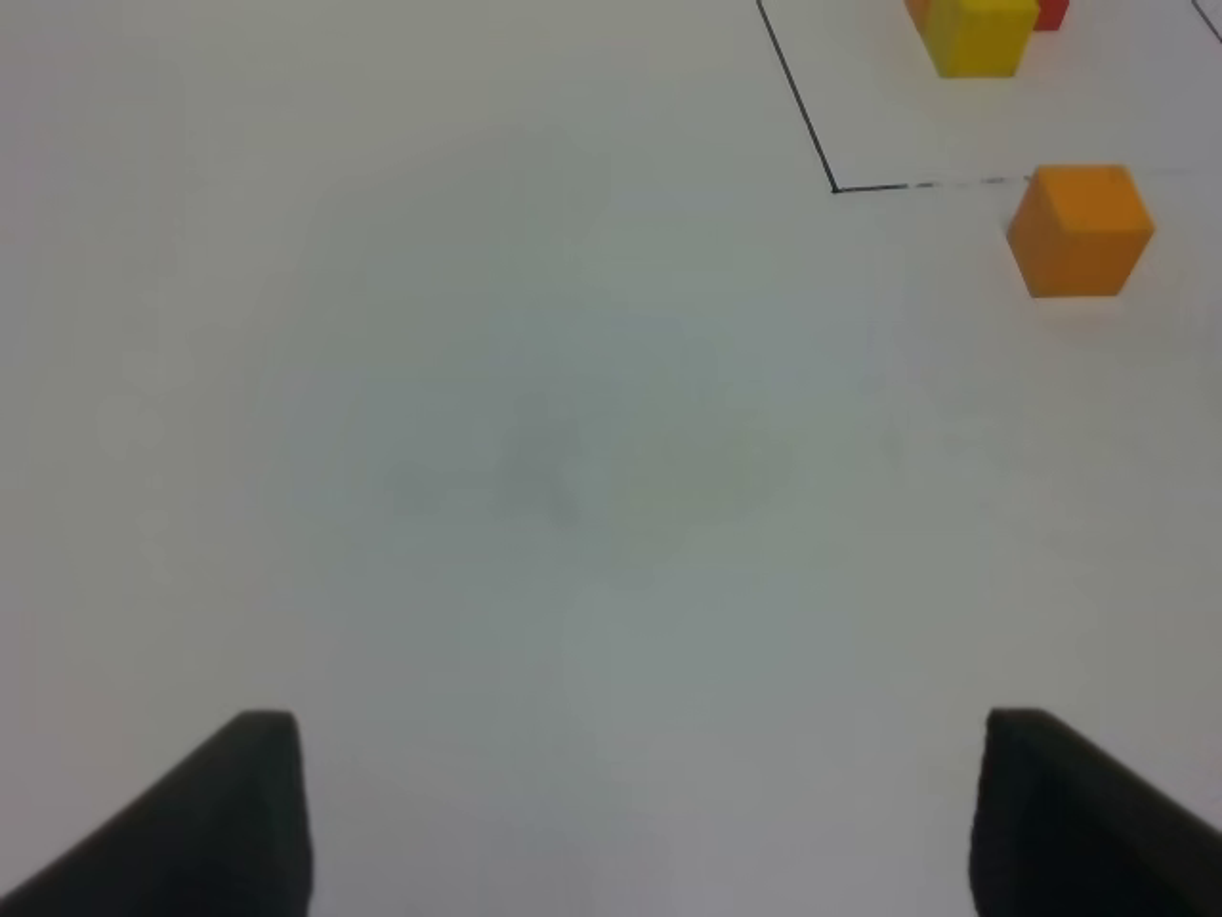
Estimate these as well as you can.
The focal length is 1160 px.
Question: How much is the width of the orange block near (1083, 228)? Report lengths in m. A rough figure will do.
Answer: Around 0.06 m

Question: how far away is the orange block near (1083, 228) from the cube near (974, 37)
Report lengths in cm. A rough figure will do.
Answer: Around 16 cm

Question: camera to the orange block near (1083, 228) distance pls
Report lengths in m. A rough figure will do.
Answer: Around 0.48 m

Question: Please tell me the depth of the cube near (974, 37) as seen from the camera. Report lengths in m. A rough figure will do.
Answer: Around 0.58 m

